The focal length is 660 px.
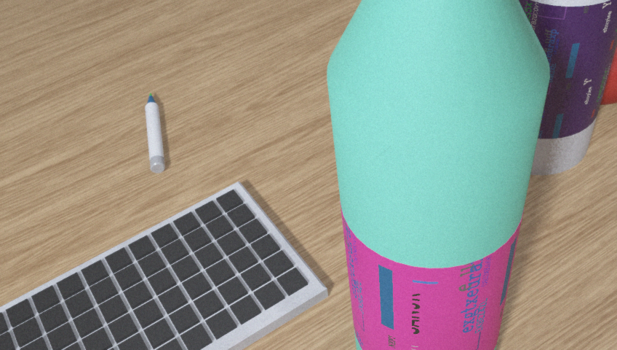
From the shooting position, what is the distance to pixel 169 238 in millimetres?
501

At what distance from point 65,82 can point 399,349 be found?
1.589 ft

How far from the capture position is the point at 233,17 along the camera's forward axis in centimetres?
73.2

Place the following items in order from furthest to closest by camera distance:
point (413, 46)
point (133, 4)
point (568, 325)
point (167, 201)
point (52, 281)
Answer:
point (133, 4)
point (167, 201)
point (52, 281)
point (568, 325)
point (413, 46)

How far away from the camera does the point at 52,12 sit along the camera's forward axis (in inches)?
30.73

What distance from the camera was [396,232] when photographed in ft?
0.923

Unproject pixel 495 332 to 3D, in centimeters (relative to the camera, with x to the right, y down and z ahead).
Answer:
(10.3, 8.6, 36.4)

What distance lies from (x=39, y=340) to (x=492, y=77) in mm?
363

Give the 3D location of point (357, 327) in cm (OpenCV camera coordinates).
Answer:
(2.9, 8.9, 38.4)

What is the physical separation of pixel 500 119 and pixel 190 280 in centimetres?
29.7

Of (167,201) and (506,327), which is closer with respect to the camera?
(506,327)

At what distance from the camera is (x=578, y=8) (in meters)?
0.416

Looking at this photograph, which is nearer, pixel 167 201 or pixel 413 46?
pixel 413 46

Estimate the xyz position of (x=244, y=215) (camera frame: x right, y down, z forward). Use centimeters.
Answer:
(-4.9, 3.1, 50.9)

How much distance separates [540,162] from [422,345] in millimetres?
235

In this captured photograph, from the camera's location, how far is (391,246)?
290 mm

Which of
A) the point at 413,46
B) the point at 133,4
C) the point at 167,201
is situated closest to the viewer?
the point at 413,46

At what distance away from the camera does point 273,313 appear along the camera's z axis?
449 millimetres

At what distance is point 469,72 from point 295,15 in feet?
1.695

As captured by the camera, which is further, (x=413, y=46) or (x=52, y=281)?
(x=52, y=281)

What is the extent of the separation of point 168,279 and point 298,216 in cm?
11.3

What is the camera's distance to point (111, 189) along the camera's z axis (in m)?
0.568

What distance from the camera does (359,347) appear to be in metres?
0.401
